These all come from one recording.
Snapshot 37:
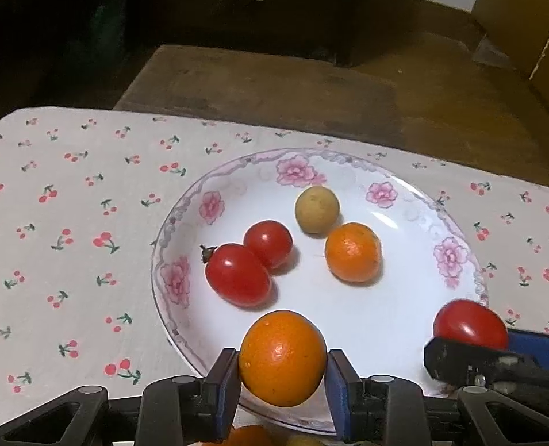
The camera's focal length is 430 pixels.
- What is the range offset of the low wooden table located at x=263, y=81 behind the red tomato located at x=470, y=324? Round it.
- 27 cm
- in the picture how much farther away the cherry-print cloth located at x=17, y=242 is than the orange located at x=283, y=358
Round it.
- 11 cm
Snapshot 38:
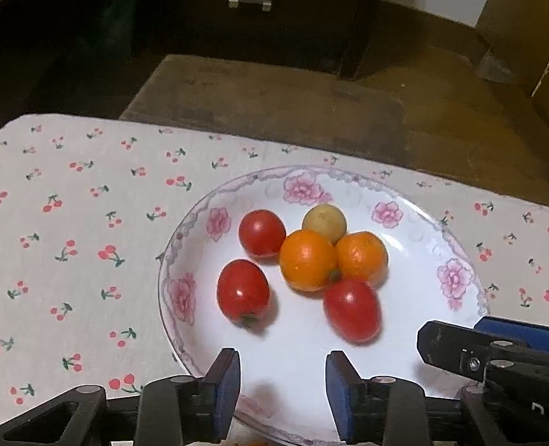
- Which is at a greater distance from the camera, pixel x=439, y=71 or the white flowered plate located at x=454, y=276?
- pixel x=439, y=71
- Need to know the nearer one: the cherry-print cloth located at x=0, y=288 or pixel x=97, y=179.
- the cherry-print cloth located at x=0, y=288
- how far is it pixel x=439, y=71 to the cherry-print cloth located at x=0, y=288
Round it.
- 127 cm
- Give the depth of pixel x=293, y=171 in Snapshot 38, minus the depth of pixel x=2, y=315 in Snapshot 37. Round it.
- 7 cm
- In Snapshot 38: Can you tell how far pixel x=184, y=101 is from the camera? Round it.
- 41 cm
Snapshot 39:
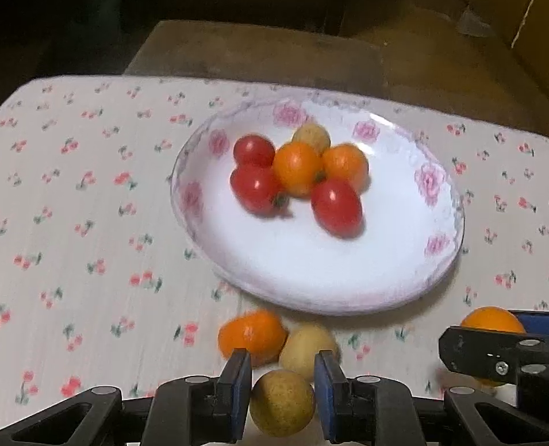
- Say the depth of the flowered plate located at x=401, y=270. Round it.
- 26 cm
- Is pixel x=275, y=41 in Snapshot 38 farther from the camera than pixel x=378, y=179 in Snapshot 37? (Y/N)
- Y
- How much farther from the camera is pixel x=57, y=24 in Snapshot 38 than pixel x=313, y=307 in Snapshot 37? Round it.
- 32 cm
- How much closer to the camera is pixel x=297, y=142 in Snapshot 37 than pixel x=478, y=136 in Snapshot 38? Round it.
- 64 cm
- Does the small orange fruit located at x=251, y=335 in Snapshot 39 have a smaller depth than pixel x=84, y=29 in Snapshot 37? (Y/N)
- Y
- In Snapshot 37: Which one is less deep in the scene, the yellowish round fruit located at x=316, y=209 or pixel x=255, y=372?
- pixel x=255, y=372
